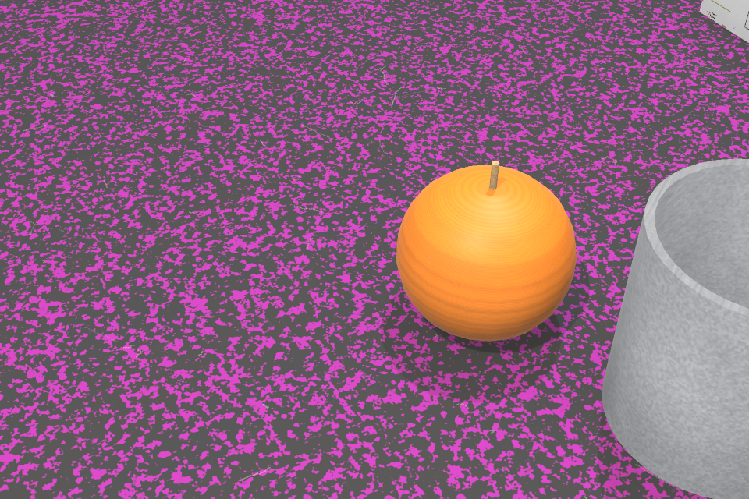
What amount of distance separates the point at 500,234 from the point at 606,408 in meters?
0.069

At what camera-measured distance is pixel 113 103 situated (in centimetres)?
47.8

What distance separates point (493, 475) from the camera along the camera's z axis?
0.321 meters

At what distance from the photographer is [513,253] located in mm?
327

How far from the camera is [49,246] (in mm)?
401

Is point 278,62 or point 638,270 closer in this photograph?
point 638,270

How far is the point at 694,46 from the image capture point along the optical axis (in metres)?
0.525

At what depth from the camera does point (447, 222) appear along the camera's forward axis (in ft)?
1.092

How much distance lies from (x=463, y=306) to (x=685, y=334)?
0.076m

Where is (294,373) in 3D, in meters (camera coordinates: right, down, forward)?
(-0.028, 0.043, 0.353)

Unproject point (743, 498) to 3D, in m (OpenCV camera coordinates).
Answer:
(0.114, 0.077, 0.314)

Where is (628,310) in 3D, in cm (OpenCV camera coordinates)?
(7.8, 1.9, 31.1)

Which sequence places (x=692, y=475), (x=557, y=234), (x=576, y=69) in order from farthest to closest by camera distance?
(x=576, y=69)
(x=557, y=234)
(x=692, y=475)

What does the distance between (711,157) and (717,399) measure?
7.48 inches

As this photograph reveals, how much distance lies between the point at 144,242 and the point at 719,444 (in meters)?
0.227

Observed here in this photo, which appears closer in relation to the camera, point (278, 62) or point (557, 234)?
point (557, 234)

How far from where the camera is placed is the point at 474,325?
1.112ft

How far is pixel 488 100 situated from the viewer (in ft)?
1.589

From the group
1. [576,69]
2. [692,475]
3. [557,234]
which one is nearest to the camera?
[692,475]

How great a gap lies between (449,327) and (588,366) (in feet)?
0.175

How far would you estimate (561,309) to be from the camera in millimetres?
378

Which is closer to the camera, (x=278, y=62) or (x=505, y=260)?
(x=505, y=260)

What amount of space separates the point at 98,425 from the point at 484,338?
13.2 cm
